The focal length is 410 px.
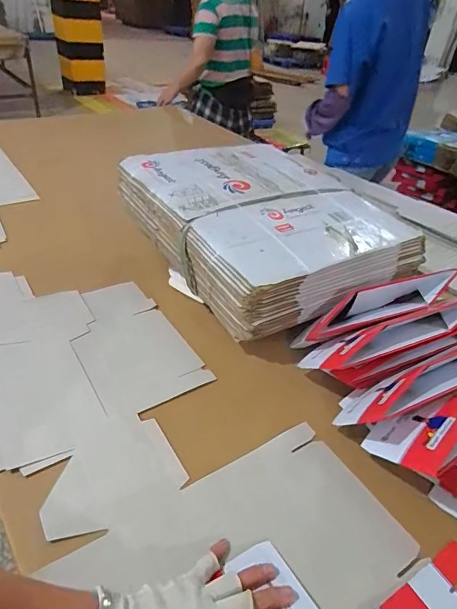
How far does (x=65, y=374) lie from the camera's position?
637mm

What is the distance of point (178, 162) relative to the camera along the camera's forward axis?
3.037ft

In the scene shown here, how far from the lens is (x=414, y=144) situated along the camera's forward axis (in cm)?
230.7

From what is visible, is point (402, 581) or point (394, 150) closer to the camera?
point (402, 581)

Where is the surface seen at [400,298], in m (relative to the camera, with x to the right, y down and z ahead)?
(0.324, -0.011, 0.781)

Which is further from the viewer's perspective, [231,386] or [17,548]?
[231,386]

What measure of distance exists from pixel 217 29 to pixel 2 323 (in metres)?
1.755

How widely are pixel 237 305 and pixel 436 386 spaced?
0.299 meters

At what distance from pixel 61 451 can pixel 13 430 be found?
7.6 cm

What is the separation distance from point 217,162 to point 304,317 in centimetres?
45.5

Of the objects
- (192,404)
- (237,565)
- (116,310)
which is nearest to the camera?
(237,565)

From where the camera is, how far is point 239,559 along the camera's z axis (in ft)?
1.427

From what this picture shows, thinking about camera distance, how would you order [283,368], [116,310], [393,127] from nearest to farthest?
1. [283,368]
2. [116,310]
3. [393,127]

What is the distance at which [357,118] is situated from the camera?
142.0 cm

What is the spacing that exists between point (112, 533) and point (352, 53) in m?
1.392

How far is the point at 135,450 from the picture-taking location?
541 millimetres

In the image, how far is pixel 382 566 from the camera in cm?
45.1

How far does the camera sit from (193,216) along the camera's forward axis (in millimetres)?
741

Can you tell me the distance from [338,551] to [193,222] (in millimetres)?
527

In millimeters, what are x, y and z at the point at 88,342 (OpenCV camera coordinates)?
(-235, 64, 695)

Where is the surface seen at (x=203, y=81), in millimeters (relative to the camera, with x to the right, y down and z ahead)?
(-125, -1129, 2099)

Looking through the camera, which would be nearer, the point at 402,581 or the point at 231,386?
the point at 402,581

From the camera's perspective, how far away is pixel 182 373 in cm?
65.5
